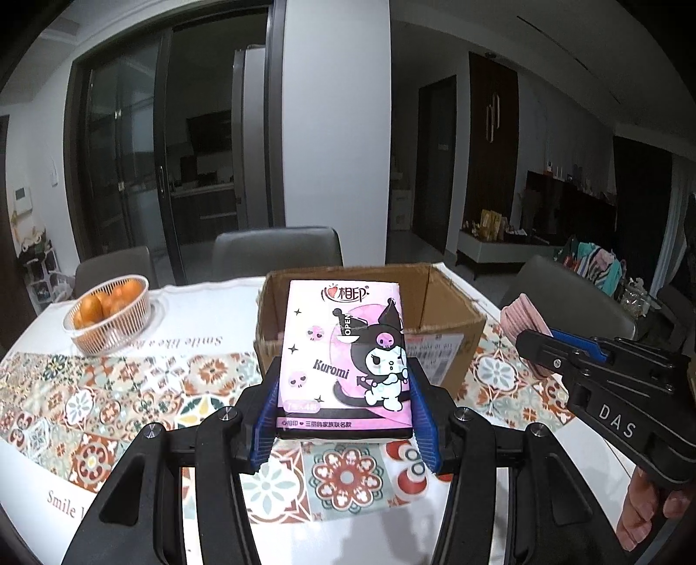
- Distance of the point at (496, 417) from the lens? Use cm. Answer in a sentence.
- From the lens, the point at (496, 417) is about 29.8 centimeters away.
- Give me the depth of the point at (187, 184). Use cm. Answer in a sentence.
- From the lens, the point at (187, 184) is about 295.3 centimeters away.
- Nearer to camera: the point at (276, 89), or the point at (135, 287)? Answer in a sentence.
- Of the point at (276, 89) and the point at (135, 287), the one in front from the camera's view is the point at (135, 287).
